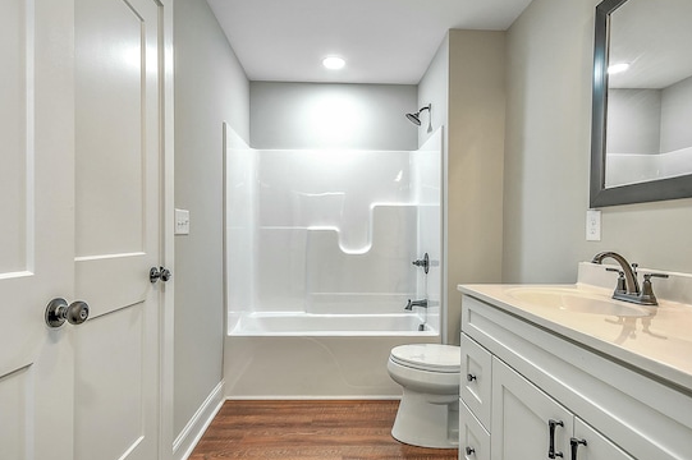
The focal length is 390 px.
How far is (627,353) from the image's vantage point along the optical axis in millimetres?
720

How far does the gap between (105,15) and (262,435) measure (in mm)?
2019

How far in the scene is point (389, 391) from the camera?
101 inches

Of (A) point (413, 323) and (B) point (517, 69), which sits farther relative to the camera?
(A) point (413, 323)

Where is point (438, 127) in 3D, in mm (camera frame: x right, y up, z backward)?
(647, 721, -2721)

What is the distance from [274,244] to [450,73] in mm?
1939

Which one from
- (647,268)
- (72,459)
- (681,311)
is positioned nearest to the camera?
(72,459)

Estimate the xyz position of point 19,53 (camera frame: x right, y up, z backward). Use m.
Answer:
(-0.67, 0.36, -0.80)

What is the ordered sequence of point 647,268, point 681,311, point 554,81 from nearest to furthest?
point 681,311
point 647,268
point 554,81

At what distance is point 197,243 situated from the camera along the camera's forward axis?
6.66 ft

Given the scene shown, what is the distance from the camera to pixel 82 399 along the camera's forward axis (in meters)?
1.12

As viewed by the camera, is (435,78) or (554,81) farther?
(435,78)

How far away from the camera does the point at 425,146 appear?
3.02 m

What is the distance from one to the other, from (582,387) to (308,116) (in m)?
3.03

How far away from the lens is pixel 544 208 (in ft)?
6.50

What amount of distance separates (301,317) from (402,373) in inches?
56.1

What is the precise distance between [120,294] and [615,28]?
2.07 m

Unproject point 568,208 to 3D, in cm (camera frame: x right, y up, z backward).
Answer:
(103, 10, -178)

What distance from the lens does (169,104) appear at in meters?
1.62

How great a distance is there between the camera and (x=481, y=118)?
244cm

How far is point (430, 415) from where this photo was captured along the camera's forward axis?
200cm

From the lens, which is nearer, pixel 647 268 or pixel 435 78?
pixel 647 268

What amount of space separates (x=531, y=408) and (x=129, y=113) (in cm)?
160
